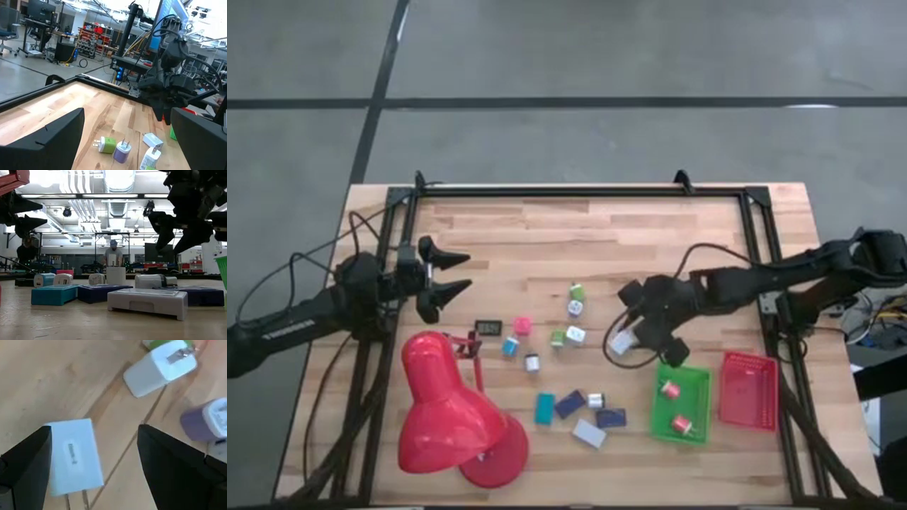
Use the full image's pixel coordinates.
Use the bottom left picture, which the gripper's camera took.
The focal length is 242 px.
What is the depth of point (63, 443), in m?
0.166
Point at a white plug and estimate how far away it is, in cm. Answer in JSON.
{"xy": [73, 465], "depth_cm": 16.3}
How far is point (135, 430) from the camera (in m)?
0.205
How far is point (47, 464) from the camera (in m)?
0.094
